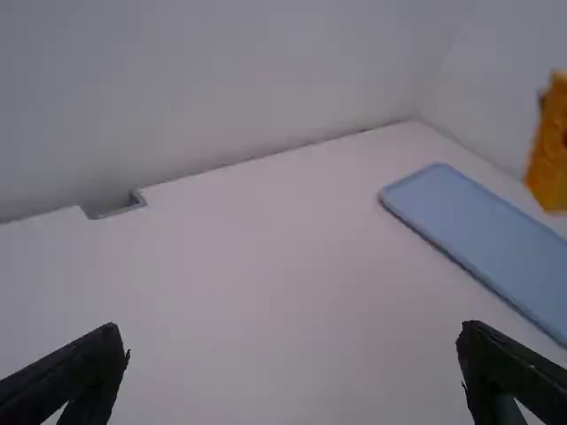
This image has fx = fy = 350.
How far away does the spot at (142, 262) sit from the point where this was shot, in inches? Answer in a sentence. From the viewpoint of this photo, the spot at (142, 262) is 14.0in away.
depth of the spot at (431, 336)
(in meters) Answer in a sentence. The estimated depth of the spot at (431, 336) from the camera is 0.390m.
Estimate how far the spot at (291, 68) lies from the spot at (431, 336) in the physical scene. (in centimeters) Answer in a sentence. In the real scene, the spot at (431, 336) and the spot at (291, 68) are separated by 41.3cm, point to point.
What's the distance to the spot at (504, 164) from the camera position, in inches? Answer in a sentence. Along the camera's viewing axis, the spot at (504, 164) is 31.1in out.
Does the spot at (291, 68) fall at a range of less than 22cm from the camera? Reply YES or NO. NO
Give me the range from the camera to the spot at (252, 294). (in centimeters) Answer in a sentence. The distance between the lens and the spot at (252, 294) is 36.4cm.
